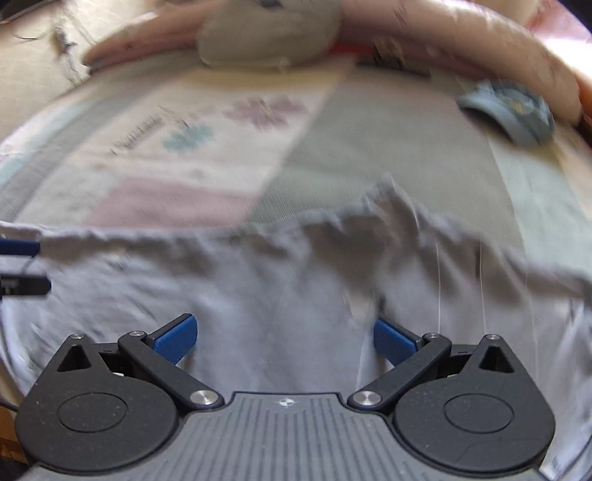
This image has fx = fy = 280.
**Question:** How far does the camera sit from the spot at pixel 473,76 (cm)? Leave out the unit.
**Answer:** 47.7

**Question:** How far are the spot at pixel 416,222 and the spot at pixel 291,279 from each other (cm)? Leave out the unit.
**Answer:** 9.5

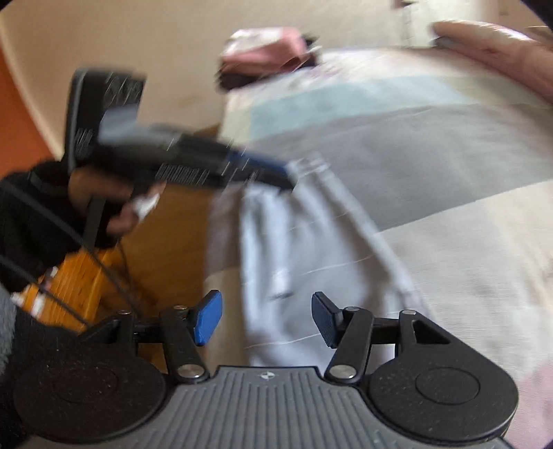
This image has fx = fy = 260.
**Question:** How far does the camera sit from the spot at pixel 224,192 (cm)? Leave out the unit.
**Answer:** 31.6

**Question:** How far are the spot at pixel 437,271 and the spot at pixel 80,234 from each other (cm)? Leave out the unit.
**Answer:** 33.9

